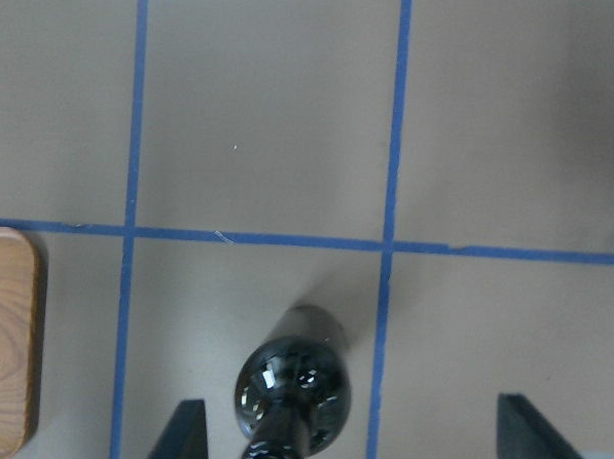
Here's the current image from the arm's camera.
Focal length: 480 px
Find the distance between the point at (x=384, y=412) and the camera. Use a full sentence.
Along the camera's viewing axis, the point at (x=384, y=412) is 438 millimeters out.

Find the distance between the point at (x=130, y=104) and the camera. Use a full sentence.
Along the camera's viewing axis, the point at (x=130, y=104) is 455 millimeters out.

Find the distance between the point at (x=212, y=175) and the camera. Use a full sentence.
Along the camera's viewing axis, the point at (x=212, y=175) is 449 millimeters out.

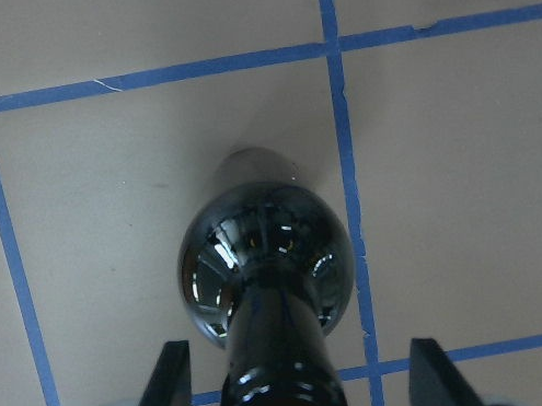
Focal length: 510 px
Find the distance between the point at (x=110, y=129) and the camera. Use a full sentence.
Along the camera's viewing axis, the point at (x=110, y=129) is 339 millimeters out.

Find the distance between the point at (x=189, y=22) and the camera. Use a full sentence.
Along the camera's viewing axis, the point at (x=189, y=22) is 325 millimeters out.

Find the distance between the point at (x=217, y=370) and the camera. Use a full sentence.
Along the camera's viewing axis, the point at (x=217, y=370) is 383 millimeters out.

